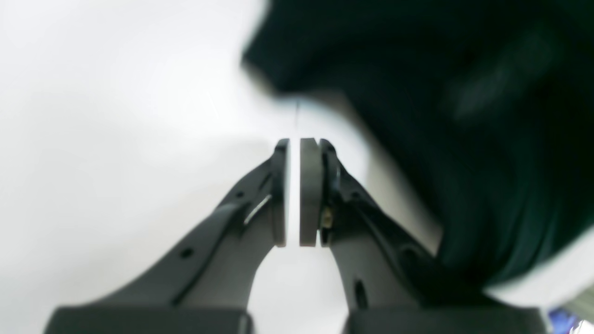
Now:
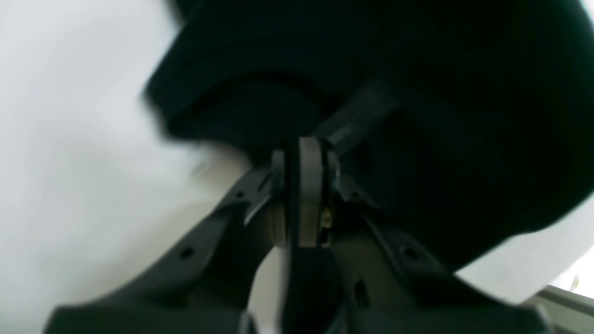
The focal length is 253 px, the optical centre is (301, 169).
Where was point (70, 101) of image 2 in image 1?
[163, 18]
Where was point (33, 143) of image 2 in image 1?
[124, 63]
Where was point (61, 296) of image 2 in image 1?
[152, 225]
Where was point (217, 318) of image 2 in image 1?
on the gripper
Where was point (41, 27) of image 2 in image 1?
out of view
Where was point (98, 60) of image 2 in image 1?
out of view
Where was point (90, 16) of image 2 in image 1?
out of view
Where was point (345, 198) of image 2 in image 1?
on the gripper
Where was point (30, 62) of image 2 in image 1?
out of view
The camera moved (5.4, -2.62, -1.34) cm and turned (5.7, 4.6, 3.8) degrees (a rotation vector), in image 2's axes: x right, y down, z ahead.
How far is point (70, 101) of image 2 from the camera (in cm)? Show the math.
In image 1: (163, 18)
Lens distortion: small
Corrected for the turn = (163, 18) rotated by (-5.7, -4.6, -3.8) degrees = (134, 54)
Parallax in x = 134 - 70 = 64 px
Pixels from centre = 134 - 301 = -167 px
Depth = (focal length × move right - pixels from centre × move ahead) / parallax = (253 × 5.4 - (-167) × (-1.34)) / 64 = (1366.2 - 223.78) / 64 = 1142.42 / 64 = 17.9 cm
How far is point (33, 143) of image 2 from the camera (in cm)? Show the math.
In image 1: (124, 63)
Lens distortion: too large to triangulate
Depth ≈ 17.1 cm
